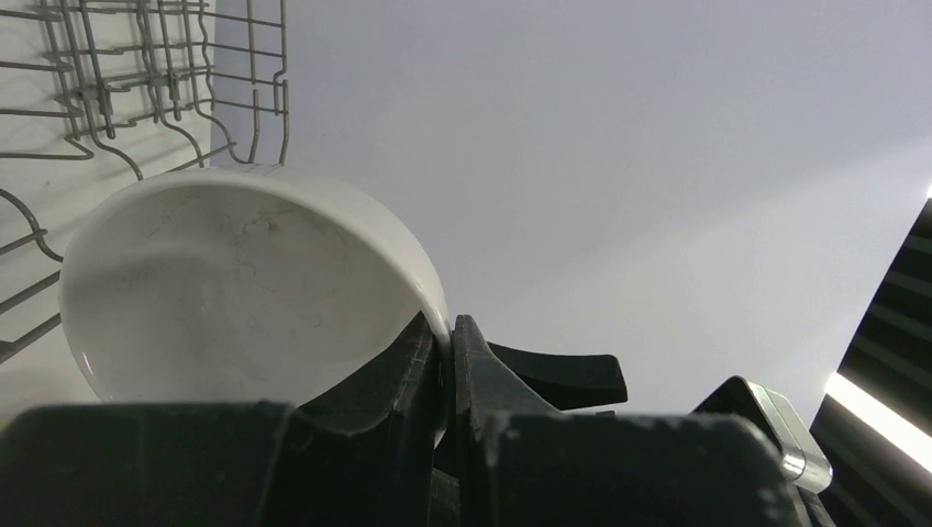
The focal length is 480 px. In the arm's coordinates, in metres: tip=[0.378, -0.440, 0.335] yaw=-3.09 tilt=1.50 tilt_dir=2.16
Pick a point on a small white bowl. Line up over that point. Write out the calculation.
Small white bowl: pixel (247, 279)
Spot straight below the gripper: (140, 280)
Gap right in the picture: about -0.003 m
Gap up in the picture: about -0.017 m
Picture right, in the arm's axes = (cos(yaw), sin(yaw)) = (cos(-3.09), sin(-3.09)) = (-0.999, -0.052)
Picture up, in the arm's axes = (-sin(yaw), cos(yaw)) = (0.052, -0.999)
Move = gap right * picture right + gap up * picture up = -0.003 * (-0.999, -0.052) + (-0.017) * (0.052, -0.999) = (0.002, 0.017) m
New position = tip + move = (0.378, -0.440) + (0.002, 0.017) = (0.380, -0.423) m
Distance to move = sqrt(0.002^2 + 0.017^2) = 0.017 m
Lined up before the move (within 0.02 m)? 0.017 < 0.02, so yes
